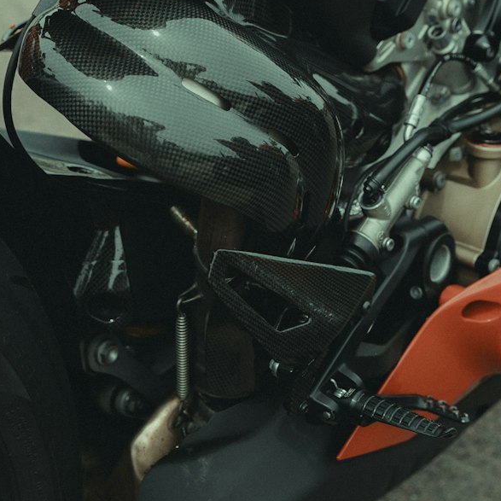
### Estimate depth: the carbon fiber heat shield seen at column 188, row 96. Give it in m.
1.46 meters

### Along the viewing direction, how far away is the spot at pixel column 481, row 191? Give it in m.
1.75 meters

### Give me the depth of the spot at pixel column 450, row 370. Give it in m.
1.72 meters

